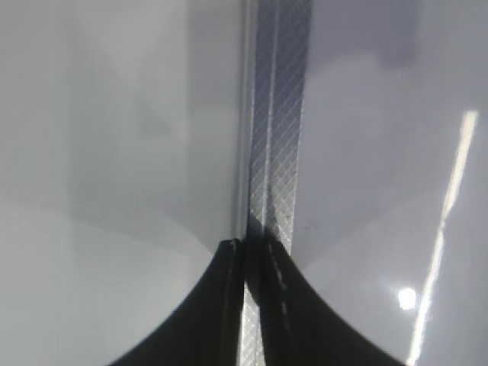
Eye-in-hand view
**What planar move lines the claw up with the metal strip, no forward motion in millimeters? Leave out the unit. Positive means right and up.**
(7, 76)

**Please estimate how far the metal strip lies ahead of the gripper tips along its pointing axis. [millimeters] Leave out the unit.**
22

